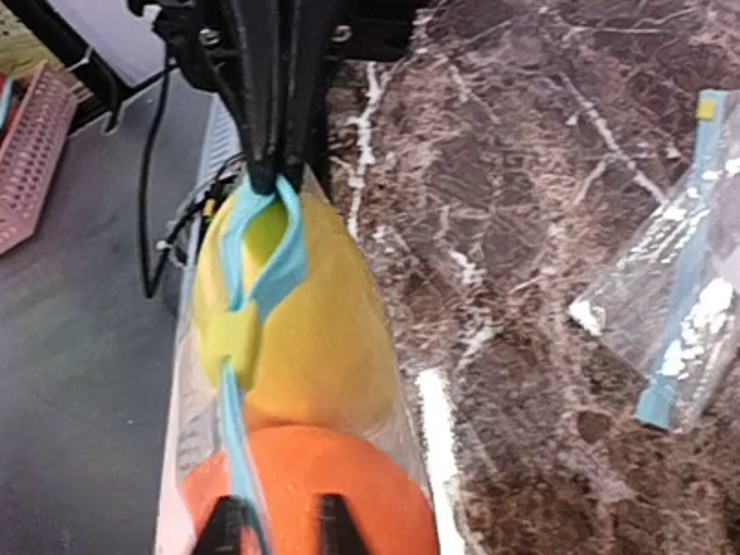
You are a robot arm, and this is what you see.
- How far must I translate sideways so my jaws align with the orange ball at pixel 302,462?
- 0.4 centimetres right
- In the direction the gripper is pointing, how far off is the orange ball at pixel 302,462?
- 1.4 centimetres
